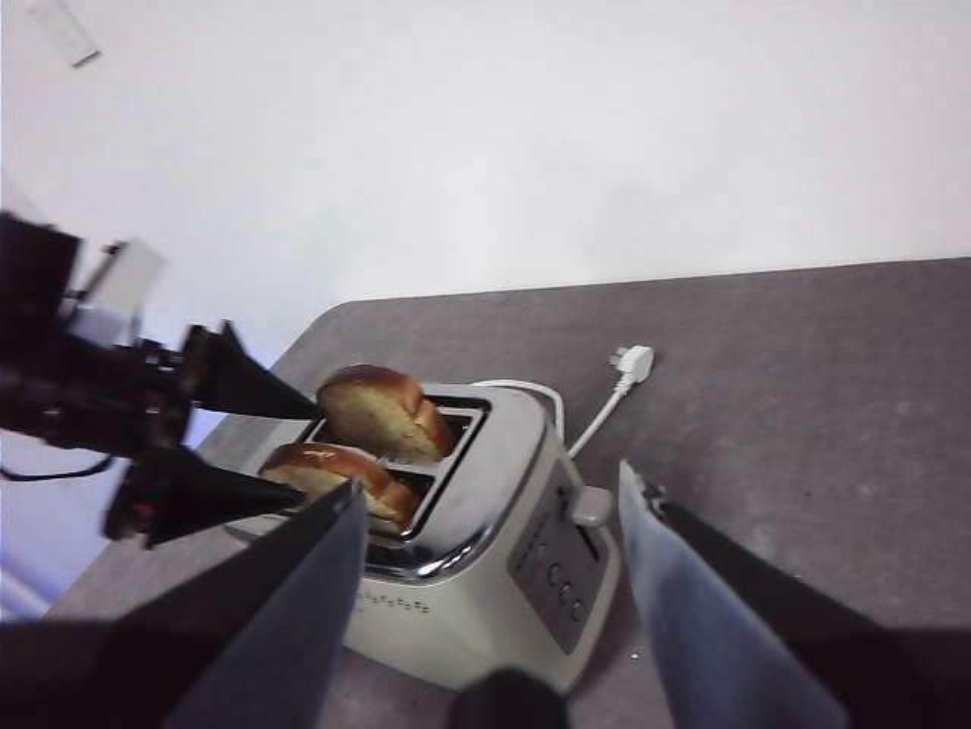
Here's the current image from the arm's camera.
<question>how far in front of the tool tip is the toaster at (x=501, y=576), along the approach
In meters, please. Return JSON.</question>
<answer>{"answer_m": 0.210}</answer>
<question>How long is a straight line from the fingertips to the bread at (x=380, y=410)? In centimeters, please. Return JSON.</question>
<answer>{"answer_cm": 35.6}</answer>
